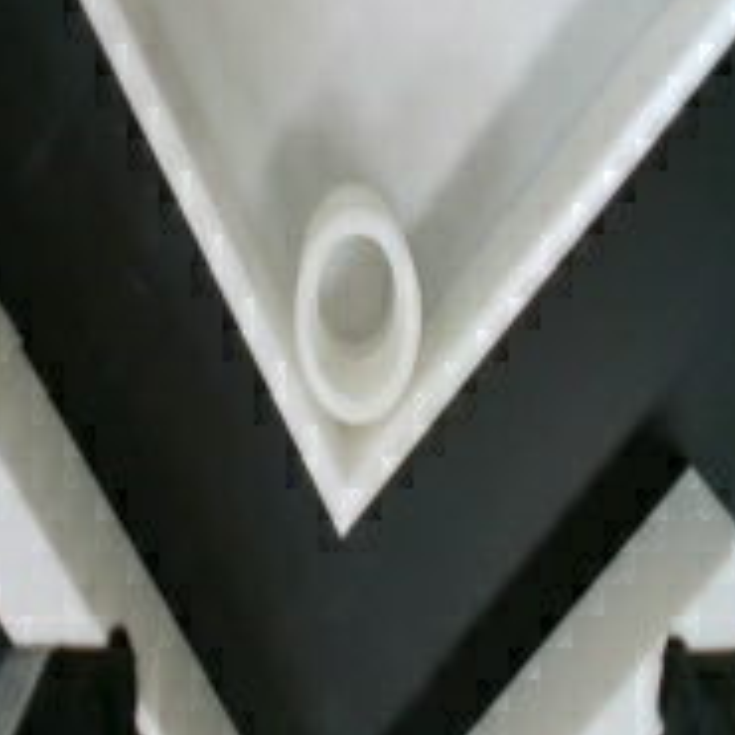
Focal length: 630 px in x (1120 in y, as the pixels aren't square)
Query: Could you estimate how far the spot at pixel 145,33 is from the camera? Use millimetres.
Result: about 159 millimetres
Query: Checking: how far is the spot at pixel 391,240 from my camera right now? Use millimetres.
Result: about 160 millimetres
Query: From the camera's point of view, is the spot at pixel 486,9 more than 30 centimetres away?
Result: no
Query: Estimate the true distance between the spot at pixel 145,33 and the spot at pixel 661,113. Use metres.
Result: about 0.129 metres
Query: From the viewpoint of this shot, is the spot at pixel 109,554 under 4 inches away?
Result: no
